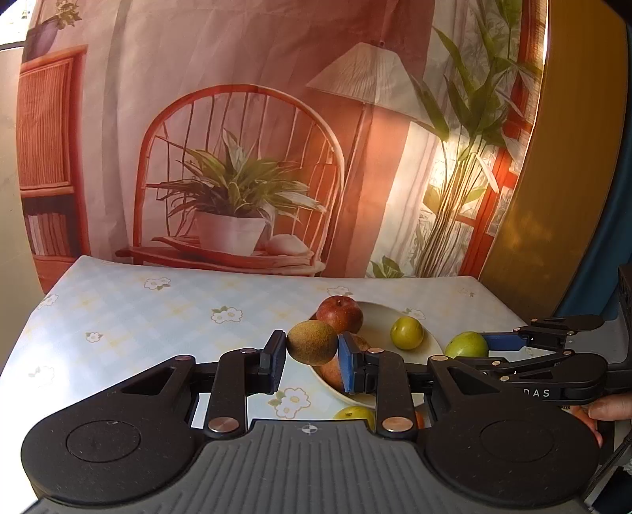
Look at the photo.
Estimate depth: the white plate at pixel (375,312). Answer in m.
0.448 meters.
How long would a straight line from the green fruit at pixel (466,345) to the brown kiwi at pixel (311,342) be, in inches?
That's roughly 7.5 inches.
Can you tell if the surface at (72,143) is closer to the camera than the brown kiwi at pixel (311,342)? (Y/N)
N
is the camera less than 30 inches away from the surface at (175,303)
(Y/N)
Y
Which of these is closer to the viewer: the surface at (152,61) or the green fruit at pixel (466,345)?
The green fruit at pixel (466,345) sits closer.
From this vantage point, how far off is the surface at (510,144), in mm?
About 590 millimeters.
